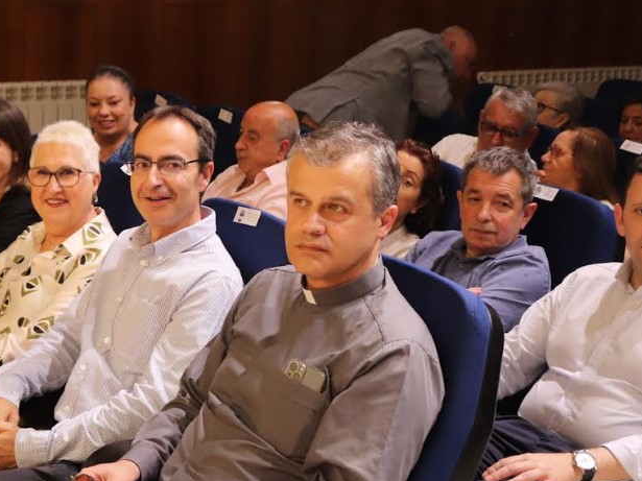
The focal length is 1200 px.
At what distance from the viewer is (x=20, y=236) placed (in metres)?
3.10

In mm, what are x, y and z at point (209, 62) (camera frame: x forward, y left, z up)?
(6549, 610, 974)

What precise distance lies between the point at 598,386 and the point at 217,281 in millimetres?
811

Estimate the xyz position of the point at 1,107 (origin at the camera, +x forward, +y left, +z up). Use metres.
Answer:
(3.25, 0.88, 0.37)

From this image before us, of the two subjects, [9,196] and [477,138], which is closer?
[9,196]

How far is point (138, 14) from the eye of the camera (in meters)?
6.23

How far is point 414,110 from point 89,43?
1748mm

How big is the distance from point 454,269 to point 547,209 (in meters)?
0.29

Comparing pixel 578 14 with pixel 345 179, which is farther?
pixel 578 14

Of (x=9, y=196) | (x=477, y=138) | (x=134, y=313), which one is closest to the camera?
(x=134, y=313)

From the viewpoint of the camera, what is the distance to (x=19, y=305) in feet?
9.40

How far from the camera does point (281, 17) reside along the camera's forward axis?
678 centimetres

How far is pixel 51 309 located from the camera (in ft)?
9.21

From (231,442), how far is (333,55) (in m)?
5.20

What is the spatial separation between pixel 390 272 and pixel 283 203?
163cm

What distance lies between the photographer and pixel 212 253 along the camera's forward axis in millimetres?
2514

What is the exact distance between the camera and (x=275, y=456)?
1981 millimetres

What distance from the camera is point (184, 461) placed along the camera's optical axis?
210 cm

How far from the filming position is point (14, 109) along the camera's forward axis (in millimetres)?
3258

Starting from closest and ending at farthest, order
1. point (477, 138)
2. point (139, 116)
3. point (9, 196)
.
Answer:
point (9, 196)
point (477, 138)
point (139, 116)

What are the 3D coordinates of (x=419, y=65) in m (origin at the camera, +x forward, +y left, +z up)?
(5.44, -0.44, 0.78)

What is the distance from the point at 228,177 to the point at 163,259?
188 cm

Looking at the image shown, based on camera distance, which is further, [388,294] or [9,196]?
[9,196]
